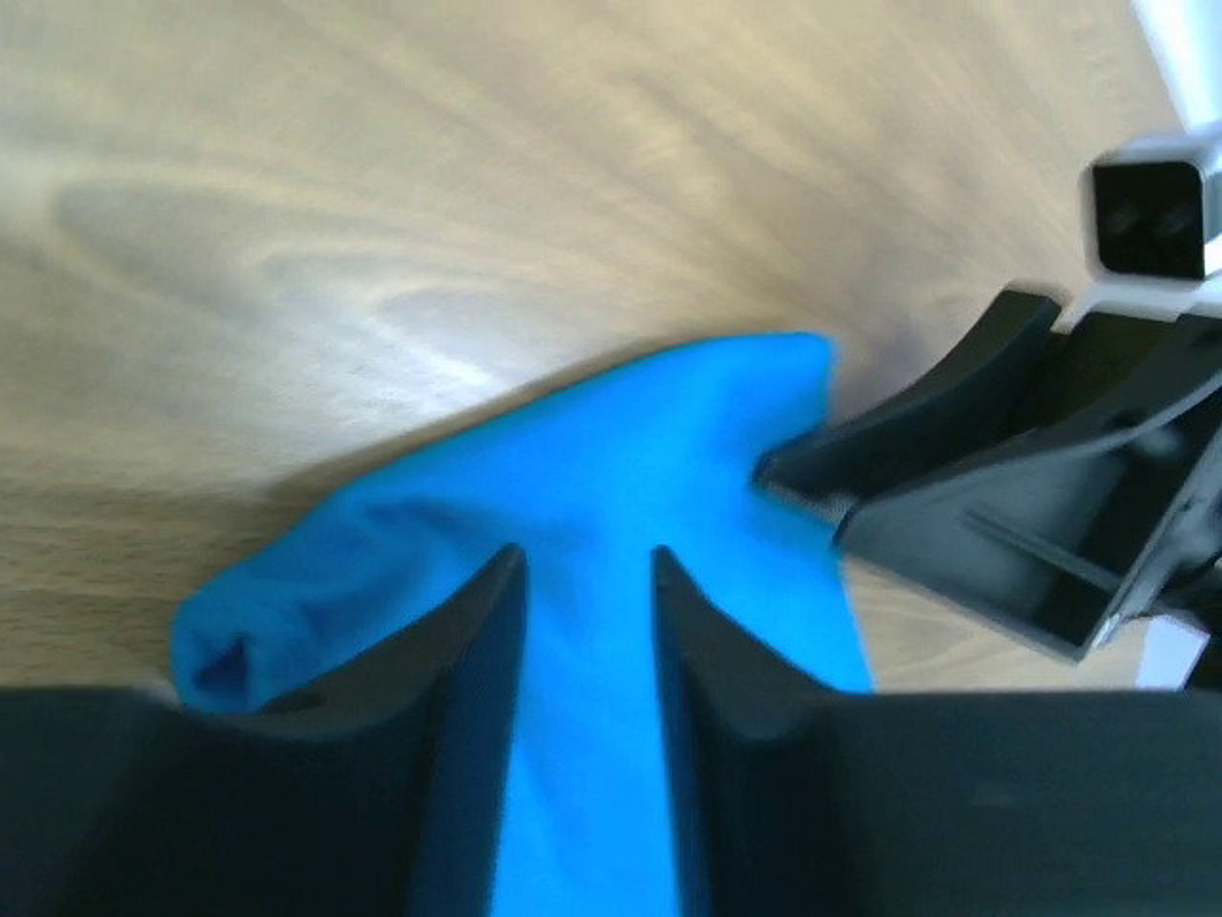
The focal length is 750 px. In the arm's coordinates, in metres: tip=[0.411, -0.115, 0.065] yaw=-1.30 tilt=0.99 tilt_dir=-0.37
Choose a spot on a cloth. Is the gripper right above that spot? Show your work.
Cloth: at (634, 459)
Spot straight below the gripper: (490, 533)
Gap right in the image ≈ 0.043 m
Gap up in the image ≈ 0.014 m
Image right, in the arm's axes = (cos(yaw), sin(yaw)) = (cos(-1.30), sin(-1.30)) = (0.267, -0.964)
Image up, in the arm's axes = (-sin(yaw), cos(yaw)) = (0.964, 0.267)
Move = gap right * image right + gap up * image up = 0.043 * (0.267, -0.964) + 0.014 * (0.964, 0.267) = (0.025, -0.038) m
Target = tip + move = (0.411, -0.115) + (0.025, -0.038) = (0.436, -0.153) m
Length of the move = sqrt(0.025^2 + (-0.038)^2) = 0.045 m
Lined up (within 0.02 m)? 0.045 >= 0.02, so no
